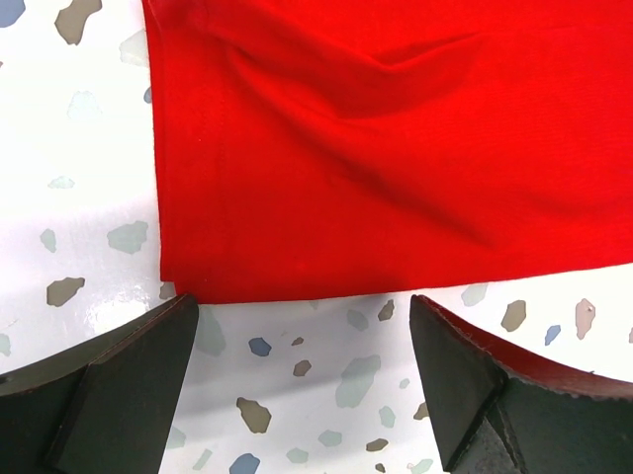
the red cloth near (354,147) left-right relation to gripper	right
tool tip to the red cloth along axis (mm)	40
